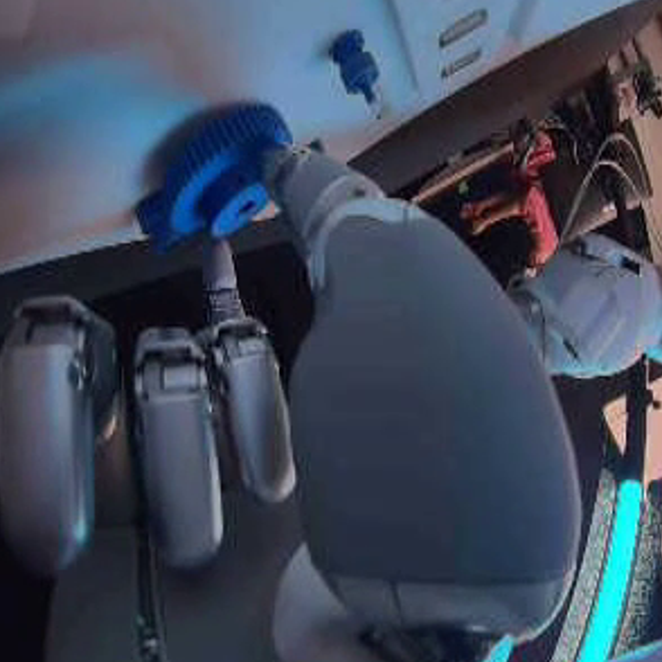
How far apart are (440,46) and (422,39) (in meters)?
0.016

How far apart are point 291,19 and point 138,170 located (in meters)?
0.072

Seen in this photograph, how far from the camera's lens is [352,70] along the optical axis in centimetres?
9.2

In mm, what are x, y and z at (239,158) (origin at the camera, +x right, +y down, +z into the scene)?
(-37, -56, 112)

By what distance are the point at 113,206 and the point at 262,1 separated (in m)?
0.094

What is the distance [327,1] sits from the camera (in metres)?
0.068

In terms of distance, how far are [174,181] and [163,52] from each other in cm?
5.6

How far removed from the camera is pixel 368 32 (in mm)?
90

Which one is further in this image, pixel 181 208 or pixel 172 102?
pixel 181 208

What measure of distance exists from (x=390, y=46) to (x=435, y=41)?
19 millimetres

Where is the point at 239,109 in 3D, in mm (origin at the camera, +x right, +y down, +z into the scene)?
(-35, -70, 102)

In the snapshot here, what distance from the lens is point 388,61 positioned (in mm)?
115

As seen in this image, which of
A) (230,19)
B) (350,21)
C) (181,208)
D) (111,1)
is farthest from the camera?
(181,208)

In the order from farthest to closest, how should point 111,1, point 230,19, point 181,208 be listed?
point 181,208 → point 230,19 → point 111,1

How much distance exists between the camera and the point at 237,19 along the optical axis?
60mm

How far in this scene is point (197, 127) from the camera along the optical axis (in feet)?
0.307

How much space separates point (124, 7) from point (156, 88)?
28 mm

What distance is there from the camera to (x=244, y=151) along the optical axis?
0.364 feet

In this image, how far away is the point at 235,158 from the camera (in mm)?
111

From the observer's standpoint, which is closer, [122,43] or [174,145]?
[122,43]

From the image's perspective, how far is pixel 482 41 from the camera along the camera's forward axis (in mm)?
113

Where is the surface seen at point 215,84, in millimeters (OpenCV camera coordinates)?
(-36, -63, 79)

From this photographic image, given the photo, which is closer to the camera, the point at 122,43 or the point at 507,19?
the point at 122,43
